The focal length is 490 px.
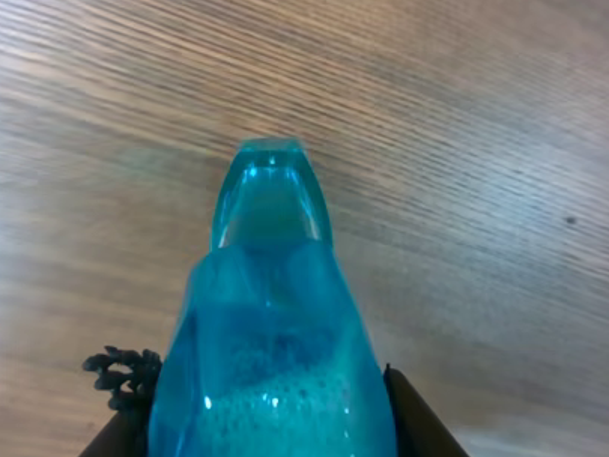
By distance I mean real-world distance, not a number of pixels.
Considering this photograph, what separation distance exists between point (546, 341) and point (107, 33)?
0.865ft

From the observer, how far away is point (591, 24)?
0.21 m

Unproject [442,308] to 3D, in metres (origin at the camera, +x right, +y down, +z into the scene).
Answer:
(0.070, 0.041, 0.252)

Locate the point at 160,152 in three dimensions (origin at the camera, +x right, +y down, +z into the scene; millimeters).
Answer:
(-59, -31, 195)

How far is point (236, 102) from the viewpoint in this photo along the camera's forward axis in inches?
7.62

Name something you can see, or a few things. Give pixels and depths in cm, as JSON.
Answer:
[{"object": "blue packet", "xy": [277, 349], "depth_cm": 6.4}]

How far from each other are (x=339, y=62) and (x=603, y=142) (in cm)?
13.2

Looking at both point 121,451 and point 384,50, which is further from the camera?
point 384,50

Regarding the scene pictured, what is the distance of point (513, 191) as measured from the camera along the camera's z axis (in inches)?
9.16

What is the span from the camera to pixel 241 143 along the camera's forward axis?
200 mm

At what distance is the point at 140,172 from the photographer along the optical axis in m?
0.20

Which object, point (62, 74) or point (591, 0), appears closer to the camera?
point (62, 74)

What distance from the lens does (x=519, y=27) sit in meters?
0.20

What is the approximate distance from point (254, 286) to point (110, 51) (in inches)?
5.77

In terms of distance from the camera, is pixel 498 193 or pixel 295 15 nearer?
pixel 295 15

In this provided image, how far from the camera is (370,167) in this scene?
0.21 meters

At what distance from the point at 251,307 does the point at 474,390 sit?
0.811 ft

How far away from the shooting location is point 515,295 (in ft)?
0.84
